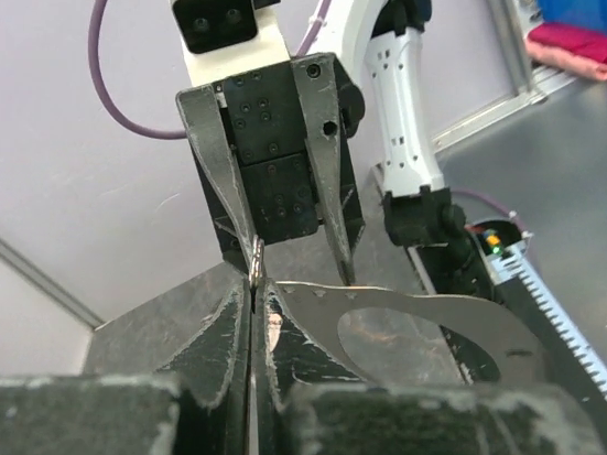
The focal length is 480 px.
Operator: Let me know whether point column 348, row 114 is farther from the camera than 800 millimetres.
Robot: no
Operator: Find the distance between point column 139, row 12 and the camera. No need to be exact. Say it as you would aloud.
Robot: seven hundred twenty-two millimetres
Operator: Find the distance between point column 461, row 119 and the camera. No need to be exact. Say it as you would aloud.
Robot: eight hundred ninety-four millimetres
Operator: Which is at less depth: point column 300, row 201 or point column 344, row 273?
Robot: point column 344, row 273
